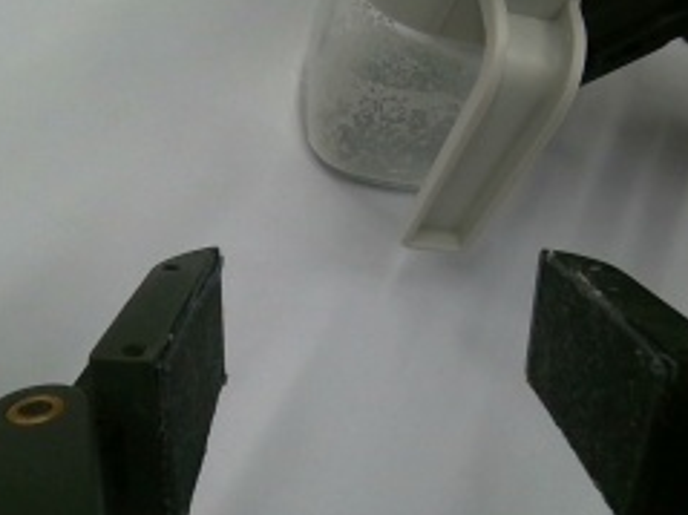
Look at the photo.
**Question:** Now find how far the surface at (542, 162) is from the surface at (240, 197).
a: 12 centimeters b: 27 centimeters
**Answer:** a

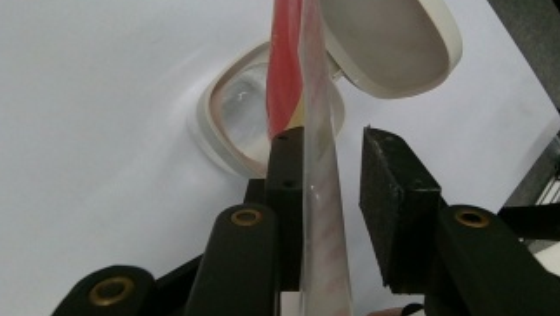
**Question:** Now find how far the surface at (183, 216) is from the surface at (494, 59).
a: 71 centimeters b: 18 centimeters c: 35 centimeters d: 9 centimeters
**Answer:** c

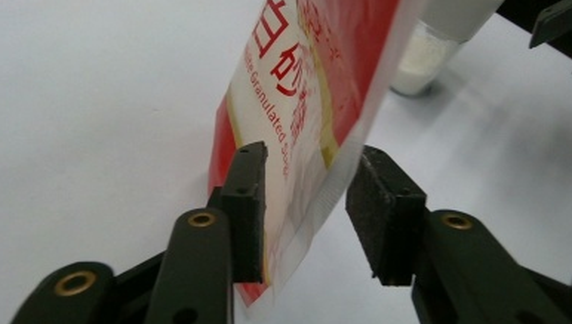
**Question:** Now find how far the surface at (73, 243) is from the surface at (169, 320).
a: 9 centimeters b: 15 centimeters
**Answer:** b

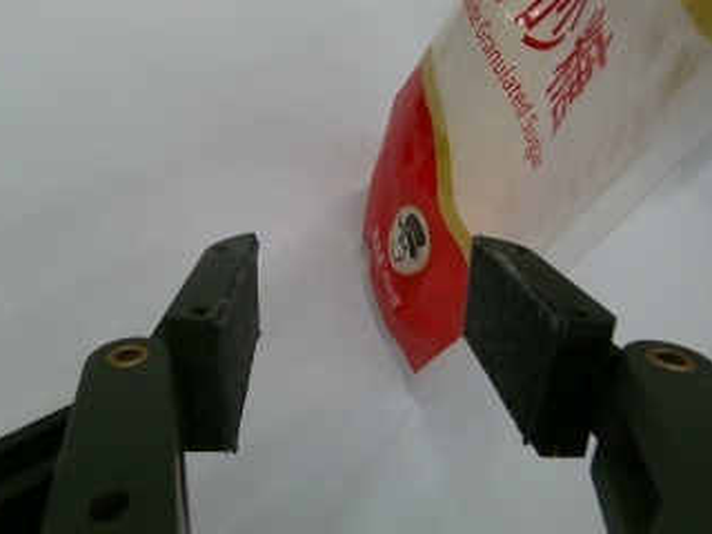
**Question:** Now find how far the surface at (399, 428) is from the surface at (633, 457).
a: 11 centimeters b: 6 centimeters
**Answer:** a

